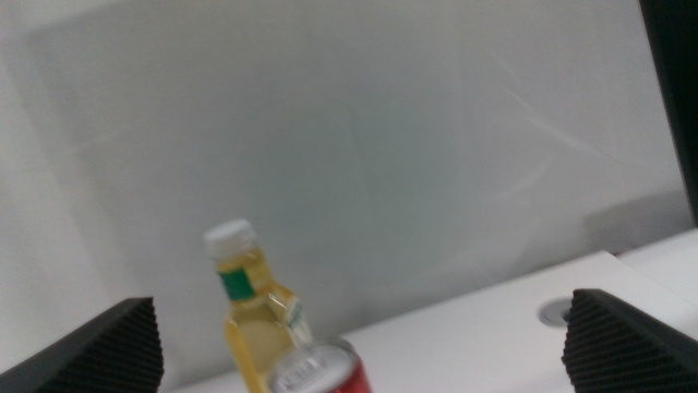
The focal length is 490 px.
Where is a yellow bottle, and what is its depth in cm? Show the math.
Location: (267, 329)
Edge pixels: (227, 315), (289, 290)
Apparent span = √((289 - 227)² + (315 - 290)²) = 67 px
Physical span ≈ 5.6 cm
Depth = focal length · physical span / apparent span = 490 · 5.6 / 67 = 41.0 cm
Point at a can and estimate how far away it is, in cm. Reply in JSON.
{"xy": [321, 367], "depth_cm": 27.4}
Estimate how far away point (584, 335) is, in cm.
11.1
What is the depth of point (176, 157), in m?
0.576
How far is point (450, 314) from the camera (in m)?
0.594
